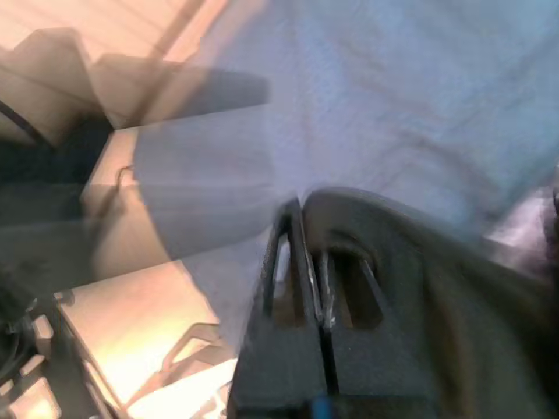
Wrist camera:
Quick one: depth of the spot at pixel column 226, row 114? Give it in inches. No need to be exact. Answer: It's 14 in away.
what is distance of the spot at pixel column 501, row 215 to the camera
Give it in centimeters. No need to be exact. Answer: 23 cm or so.
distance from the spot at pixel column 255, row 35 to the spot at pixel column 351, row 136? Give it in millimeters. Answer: It comes to 144 mm.
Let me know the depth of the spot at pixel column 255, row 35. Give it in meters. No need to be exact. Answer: 0.35 m or so.
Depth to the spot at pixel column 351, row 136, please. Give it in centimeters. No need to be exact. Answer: That's 29 cm.
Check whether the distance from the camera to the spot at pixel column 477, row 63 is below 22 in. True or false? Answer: true
